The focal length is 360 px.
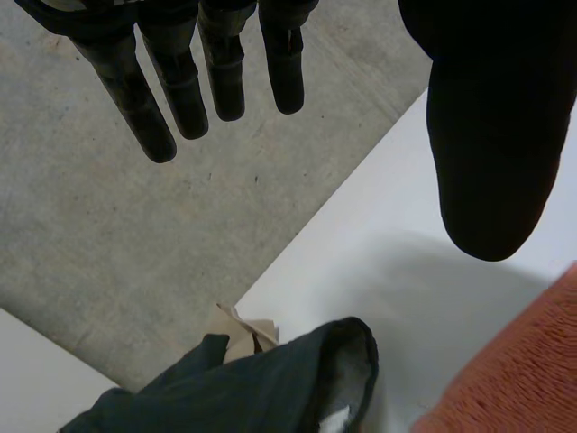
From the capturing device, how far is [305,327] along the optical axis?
11.18 inches

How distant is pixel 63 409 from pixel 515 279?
0.528m

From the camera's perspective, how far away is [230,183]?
50.4cm

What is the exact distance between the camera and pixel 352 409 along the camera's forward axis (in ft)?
0.465

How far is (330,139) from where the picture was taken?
51.7 centimetres

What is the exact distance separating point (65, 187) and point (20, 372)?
0.239m

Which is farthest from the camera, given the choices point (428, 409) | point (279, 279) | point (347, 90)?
point (347, 90)

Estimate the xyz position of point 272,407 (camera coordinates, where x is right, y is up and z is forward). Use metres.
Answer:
(-0.007, -0.080, 0.150)

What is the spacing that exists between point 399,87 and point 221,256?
36.3 centimetres

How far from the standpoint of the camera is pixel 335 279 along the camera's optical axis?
30.3 cm

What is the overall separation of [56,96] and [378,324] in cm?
48.4

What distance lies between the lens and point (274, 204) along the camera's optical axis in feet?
1.699

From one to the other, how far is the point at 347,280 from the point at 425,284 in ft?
0.289

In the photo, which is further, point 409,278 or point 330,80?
point 330,80

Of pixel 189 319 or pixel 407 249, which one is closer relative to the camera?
pixel 407 249

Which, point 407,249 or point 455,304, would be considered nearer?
point 455,304

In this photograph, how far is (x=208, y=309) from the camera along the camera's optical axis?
1.725 feet

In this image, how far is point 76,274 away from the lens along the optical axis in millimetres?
490

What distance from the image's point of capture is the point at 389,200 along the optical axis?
333 millimetres

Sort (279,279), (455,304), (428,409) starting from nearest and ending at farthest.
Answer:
1. (428,409)
2. (455,304)
3. (279,279)

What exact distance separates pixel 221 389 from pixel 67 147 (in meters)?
0.417

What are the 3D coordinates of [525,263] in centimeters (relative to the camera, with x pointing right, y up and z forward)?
(10.6, -2.0, 15.8)

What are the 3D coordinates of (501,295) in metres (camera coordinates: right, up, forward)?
(0.094, -0.034, 0.156)
